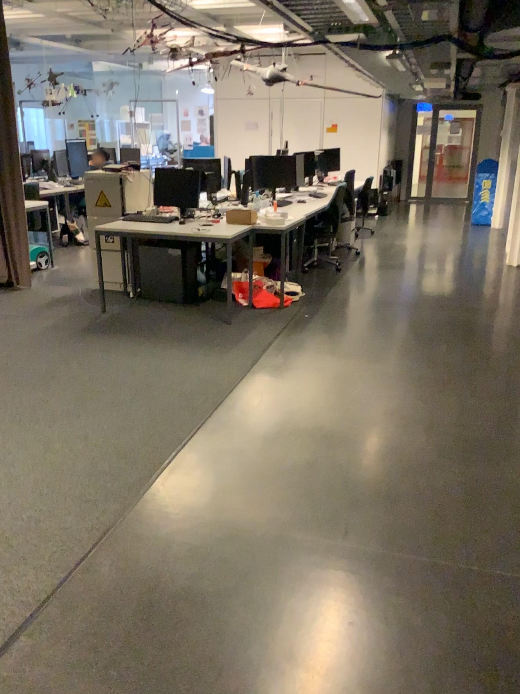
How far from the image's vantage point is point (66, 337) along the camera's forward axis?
470 centimetres

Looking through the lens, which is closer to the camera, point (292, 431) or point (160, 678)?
point (160, 678)

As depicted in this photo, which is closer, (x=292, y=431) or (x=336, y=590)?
(x=336, y=590)

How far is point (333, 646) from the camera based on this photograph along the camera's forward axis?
1.90 m

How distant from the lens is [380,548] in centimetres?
235

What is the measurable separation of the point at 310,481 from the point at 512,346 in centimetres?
239

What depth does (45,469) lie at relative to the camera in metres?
2.87

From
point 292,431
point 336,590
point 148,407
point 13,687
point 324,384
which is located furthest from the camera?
point 324,384

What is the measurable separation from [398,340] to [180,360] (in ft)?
5.40

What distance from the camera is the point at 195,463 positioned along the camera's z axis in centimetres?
294

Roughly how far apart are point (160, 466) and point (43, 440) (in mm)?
675

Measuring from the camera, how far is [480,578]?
7.16 ft

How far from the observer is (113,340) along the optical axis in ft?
15.3

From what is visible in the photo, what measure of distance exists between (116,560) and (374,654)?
965mm

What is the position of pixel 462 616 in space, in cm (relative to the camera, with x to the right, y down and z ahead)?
(65, 87, 201)

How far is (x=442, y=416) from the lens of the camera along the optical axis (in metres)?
3.43

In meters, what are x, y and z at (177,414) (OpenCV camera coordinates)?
(-0.45, 0.37, 3.45)

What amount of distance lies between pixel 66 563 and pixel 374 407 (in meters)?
1.93

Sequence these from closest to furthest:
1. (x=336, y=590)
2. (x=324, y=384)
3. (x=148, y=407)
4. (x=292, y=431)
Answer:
(x=336, y=590) < (x=292, y=431) < (x=148, y=407) < (x=324, y=384)

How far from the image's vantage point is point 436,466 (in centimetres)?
292

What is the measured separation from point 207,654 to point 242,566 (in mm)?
419

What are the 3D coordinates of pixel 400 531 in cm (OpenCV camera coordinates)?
(55, 72, 245)

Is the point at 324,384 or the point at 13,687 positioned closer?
the point at 13,687
